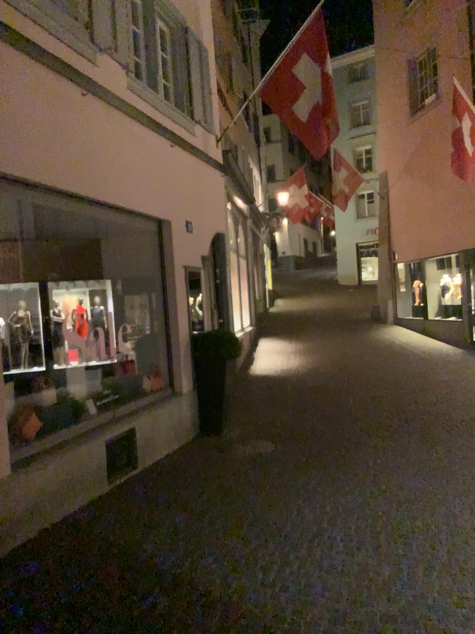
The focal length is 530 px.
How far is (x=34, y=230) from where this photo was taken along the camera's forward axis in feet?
15.3

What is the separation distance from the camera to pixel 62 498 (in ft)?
13.9

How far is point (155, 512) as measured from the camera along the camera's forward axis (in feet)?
14.0

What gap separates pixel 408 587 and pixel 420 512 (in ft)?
4.04

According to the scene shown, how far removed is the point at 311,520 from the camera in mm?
4203

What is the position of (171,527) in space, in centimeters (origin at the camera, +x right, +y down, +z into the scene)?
(-50, 164, 402)

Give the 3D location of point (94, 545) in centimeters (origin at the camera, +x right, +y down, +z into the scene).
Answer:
(-100, 164, 371)

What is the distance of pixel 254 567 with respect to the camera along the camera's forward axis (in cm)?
345

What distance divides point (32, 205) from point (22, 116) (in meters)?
0.72

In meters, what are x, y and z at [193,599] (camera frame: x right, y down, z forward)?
(-0.25, 1.67, 3.06)

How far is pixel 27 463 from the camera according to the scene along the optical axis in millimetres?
3900

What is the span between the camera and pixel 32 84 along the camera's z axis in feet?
13.5

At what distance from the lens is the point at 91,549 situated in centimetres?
364

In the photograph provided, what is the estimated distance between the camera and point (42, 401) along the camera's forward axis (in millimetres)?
4578
